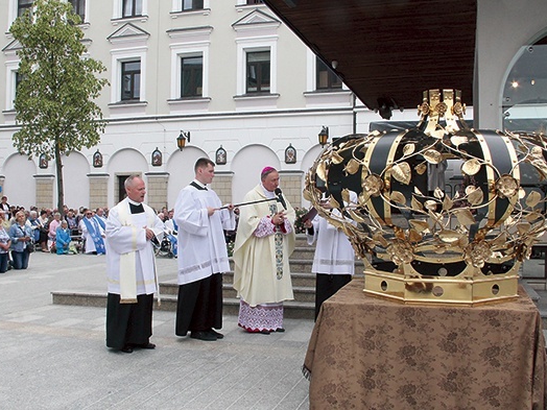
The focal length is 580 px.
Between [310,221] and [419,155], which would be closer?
[419,155]

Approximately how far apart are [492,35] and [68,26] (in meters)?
17.2

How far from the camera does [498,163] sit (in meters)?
3.00

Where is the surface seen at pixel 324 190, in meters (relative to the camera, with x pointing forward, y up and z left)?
(3.72, 0.09, -0.32)

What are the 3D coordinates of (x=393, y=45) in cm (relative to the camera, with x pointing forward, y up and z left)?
(647, 178, -133)

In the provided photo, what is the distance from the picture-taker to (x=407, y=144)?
3053 millimetres

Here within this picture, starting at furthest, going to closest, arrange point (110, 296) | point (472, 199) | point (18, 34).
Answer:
point (18, 34), point (110, 296), point (472, 199)

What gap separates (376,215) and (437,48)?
417 centimetres

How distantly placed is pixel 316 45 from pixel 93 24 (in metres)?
20.3

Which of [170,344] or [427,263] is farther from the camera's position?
[170,344]

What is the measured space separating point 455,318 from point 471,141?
924 millimetres

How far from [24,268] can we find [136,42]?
1224 cm

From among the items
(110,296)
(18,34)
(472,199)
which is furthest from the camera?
(18,34)

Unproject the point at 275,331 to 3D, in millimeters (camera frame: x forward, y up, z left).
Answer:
(6786, -1470, -19)

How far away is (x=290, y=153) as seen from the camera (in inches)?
839

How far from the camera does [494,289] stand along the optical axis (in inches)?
124

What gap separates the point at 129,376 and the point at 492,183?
3.54m

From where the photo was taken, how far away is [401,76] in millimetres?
8100

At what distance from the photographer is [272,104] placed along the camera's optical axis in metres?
21.9

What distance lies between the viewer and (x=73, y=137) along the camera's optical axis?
20.7 meters

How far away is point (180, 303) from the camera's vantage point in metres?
6.34

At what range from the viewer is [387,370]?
122 inches

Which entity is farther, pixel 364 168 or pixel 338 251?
pixel 338 251
